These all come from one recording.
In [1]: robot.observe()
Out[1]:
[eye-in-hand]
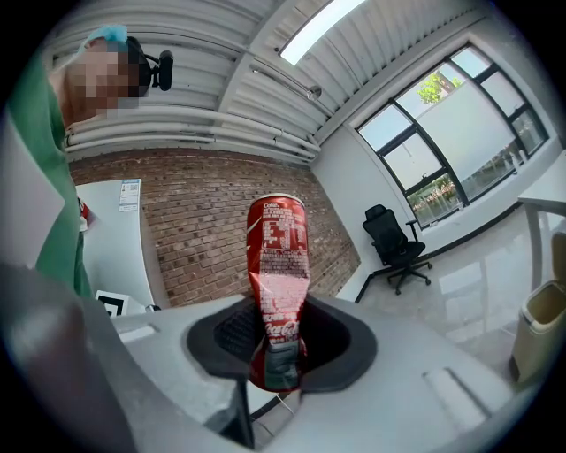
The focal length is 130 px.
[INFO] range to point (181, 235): 0.82 metres
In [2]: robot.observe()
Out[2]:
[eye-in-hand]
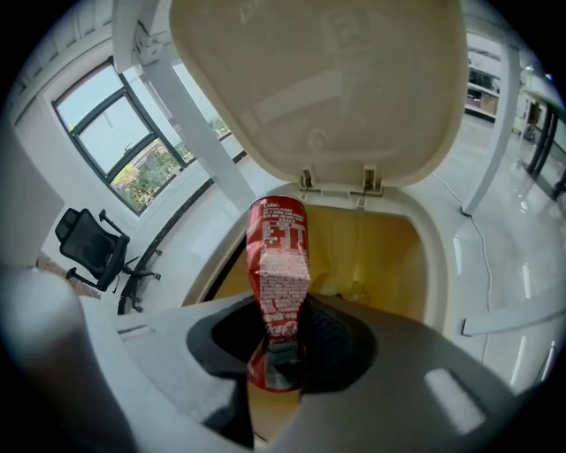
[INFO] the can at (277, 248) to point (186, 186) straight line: 1.88 metres
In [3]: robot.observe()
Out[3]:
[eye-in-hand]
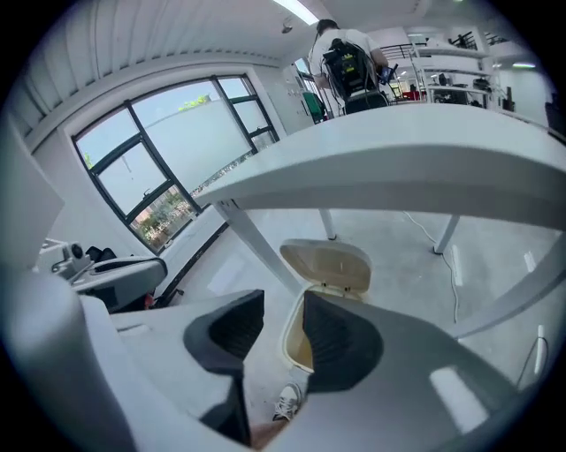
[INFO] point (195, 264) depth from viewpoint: 1.58 metres
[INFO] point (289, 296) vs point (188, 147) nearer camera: point (289, 296)
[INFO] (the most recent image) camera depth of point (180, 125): 1.45 metres
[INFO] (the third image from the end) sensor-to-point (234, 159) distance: 1.46 metres
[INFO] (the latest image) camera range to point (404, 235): 0.68 metres
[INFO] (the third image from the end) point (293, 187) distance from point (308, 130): 1.18 metres
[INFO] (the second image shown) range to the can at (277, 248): 0.09 metres
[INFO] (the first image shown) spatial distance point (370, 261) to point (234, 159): 2.61 metres
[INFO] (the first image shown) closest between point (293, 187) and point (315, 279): point (315, 279)
